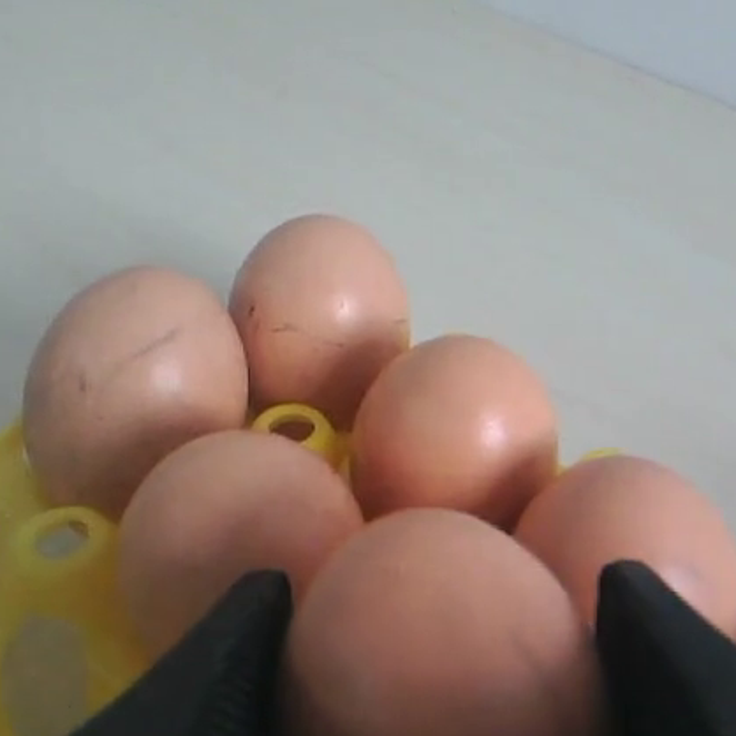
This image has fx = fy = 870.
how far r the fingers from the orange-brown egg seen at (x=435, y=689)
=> 0.032 m
